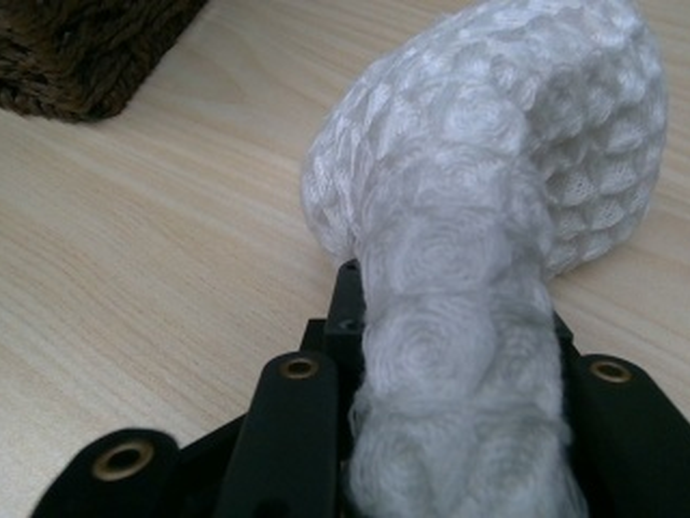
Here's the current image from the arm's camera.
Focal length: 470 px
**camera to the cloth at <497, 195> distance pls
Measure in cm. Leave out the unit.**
7.0

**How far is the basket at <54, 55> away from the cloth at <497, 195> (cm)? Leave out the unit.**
14.1

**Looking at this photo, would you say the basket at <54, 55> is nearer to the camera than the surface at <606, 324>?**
no

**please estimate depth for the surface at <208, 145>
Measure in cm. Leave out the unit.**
16.2

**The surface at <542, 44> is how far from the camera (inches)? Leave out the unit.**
3.2

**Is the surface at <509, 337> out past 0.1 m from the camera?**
no

